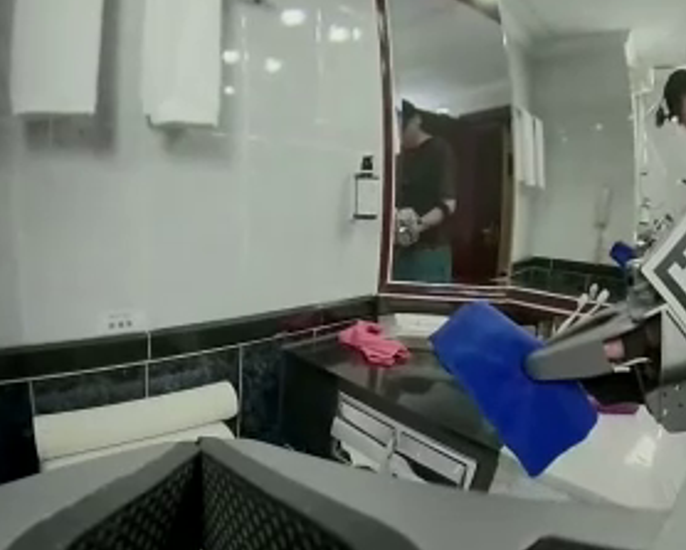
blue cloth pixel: [509, 385]
